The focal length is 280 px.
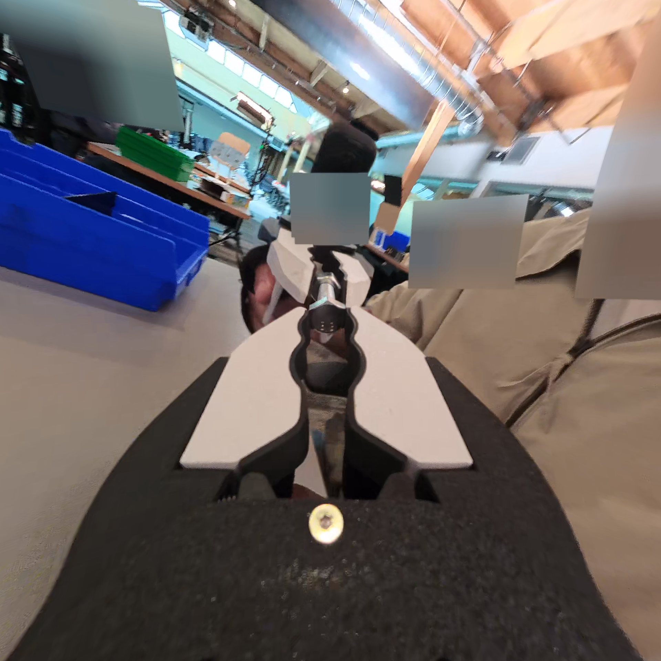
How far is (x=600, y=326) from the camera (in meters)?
0.253

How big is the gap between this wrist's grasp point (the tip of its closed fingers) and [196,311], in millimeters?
331

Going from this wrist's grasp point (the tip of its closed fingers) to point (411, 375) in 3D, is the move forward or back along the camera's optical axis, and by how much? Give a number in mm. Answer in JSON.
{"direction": "back", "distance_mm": 57}

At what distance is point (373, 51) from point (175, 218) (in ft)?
13.908

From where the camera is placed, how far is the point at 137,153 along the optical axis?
136.8 centimetres

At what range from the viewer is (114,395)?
0.236m

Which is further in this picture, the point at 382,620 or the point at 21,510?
the point at 21,510

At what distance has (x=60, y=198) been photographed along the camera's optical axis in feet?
0.903

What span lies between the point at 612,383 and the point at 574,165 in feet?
14.146

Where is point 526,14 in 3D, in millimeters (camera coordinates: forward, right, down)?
(2763, 1954, -3148)

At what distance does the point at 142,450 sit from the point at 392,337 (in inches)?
3.21

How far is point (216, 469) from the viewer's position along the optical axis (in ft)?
0.202

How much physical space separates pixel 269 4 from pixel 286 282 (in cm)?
445.1

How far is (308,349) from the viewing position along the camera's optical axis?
1.396 ft

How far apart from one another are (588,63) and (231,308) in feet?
14.806

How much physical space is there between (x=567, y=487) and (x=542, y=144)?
189.74 inches

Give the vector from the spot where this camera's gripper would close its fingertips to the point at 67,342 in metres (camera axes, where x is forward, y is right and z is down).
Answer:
(0.118, -0.247, 0.020)

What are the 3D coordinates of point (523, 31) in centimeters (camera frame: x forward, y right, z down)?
(276.9, 192.3, -298.2)

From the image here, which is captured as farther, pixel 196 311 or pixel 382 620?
pixel 196 311

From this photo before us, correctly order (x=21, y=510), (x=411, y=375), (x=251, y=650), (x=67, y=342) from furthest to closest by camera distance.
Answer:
(x=67, y=342) → (x=21, y=510) → (x=411, y=375) → (x=251, y=650)

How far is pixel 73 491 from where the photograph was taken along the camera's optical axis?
0.555ft

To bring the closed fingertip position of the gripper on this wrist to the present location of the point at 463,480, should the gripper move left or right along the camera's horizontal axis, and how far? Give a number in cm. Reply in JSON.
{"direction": "right", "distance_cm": 3.0}

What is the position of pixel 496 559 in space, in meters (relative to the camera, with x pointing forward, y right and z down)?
(0.045, 0.027, 0.037)

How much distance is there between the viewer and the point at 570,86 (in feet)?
10.372

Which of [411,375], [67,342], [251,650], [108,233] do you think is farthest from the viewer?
[108,233]

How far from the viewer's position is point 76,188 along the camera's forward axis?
1.422ft

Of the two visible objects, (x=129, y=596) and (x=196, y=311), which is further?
(x=196, y=311)
